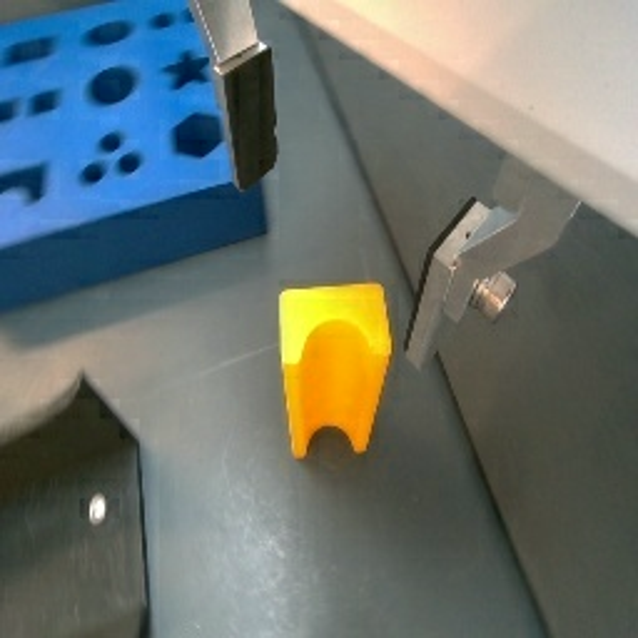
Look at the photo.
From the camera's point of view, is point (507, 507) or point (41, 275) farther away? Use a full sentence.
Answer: Of the two, point (41, 275) and point (507, 507), the farther is point (41, 275).
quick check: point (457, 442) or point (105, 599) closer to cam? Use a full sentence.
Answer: Of the two, point (457, 442) and point (105, 599), the one nearest the camera is point (105, 599).
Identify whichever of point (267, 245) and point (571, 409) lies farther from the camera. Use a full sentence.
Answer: Comparing point (571, 409) and point (267, 245), the more distant object is point (267, 245).
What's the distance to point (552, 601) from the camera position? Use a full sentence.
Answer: Looking through the camera, point (552, 601) is about 20cm away.
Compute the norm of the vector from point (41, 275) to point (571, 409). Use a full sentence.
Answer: distance from point (41, 275) to point (571, 409) is roughly 35cm
